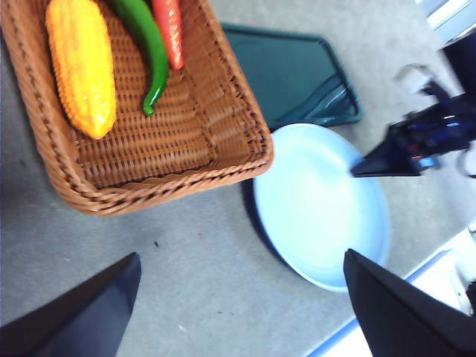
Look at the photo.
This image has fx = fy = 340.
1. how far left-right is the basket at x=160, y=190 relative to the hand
Left 2.5 inches.
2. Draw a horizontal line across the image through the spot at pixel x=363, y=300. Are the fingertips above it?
Yes.
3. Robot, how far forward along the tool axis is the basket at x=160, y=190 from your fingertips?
5.0 inches.
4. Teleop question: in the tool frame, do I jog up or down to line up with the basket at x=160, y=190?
Down.
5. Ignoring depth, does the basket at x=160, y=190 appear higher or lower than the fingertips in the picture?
Higher.
